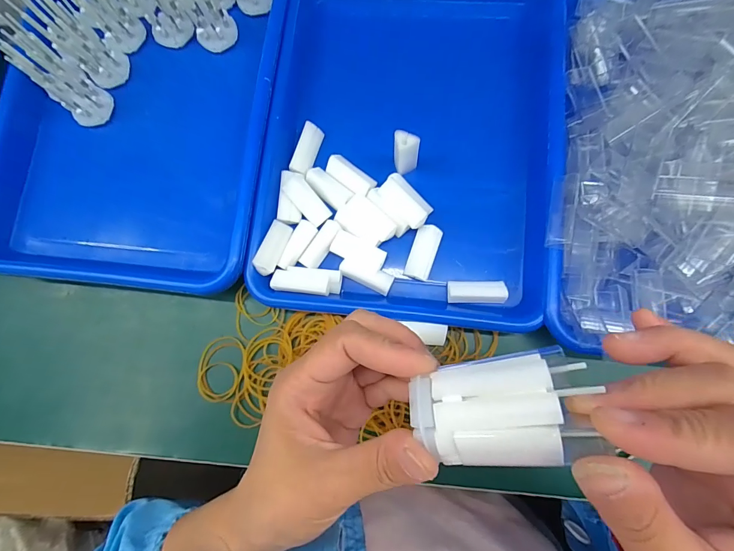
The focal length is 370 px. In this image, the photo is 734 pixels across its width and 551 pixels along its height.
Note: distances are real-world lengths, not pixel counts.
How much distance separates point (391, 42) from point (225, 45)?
0.161 m

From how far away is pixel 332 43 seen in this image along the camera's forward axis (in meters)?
0.351

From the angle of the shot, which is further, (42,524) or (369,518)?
(42,524)

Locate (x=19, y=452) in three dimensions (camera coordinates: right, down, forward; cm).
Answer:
(-44.3, 22.6, 46.8)

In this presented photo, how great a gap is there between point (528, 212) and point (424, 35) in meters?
0.203

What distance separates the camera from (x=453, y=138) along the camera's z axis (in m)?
0.357

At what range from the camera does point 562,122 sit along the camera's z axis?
0.968ft

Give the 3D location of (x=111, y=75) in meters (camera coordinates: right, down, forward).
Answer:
(-0.246, -0.192, 0.353)

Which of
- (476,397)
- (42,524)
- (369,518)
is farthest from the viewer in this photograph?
(42,524)

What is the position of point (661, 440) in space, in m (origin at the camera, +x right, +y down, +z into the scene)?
(0.088, 0.049, 0.110)

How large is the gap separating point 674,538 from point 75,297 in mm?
435

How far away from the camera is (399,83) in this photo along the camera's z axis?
36.4 cm

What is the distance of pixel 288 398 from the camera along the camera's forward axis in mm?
170

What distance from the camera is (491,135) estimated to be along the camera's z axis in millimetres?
343

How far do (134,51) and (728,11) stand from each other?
49.0 cm

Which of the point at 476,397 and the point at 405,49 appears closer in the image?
the point at 476,397

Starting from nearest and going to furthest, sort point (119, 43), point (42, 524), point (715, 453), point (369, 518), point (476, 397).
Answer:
point (715, 453) < point (476, 397) < point (369, 518) < point (119, 43) < point (42, 524)

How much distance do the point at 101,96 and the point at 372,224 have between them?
286 millimetres

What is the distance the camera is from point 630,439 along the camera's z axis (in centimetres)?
11.4

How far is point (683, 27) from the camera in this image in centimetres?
26.5

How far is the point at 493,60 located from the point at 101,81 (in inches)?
14.71

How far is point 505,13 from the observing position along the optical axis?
0.341 m

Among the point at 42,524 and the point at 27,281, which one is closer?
the point at 27,281
